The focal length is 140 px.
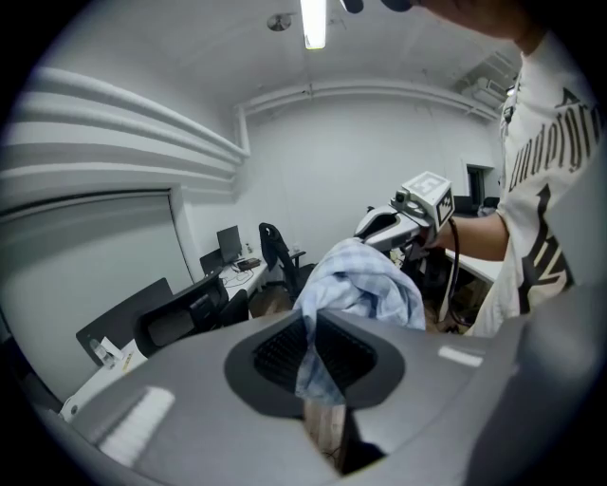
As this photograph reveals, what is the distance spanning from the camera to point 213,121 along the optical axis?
1.415 metres

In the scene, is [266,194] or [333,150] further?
[266,194]

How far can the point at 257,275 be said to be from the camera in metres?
1.323

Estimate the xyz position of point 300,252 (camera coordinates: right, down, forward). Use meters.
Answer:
(-0.065, 0.164, 2.020)

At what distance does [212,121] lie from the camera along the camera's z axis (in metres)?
1.401

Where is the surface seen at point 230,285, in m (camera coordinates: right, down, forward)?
(-0.666, 0.396, 1.179)

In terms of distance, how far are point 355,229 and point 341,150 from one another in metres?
1.169

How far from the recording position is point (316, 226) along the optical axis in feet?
6.973

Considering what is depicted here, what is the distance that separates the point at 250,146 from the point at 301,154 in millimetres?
820

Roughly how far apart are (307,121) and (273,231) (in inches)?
68.29

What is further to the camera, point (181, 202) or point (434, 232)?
point (181, 202)

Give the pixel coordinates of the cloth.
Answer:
(365, 285)

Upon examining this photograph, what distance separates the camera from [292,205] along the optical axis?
6.837 feet

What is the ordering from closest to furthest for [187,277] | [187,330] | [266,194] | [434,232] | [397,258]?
1. [434,232]
2. [187,330]
3. [187,277]
4. [397,258]
5. [266,194]

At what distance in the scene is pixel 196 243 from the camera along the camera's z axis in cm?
130.7

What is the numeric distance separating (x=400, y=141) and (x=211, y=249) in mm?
3009

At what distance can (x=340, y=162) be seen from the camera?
1.856 metres

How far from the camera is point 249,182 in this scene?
2.058m
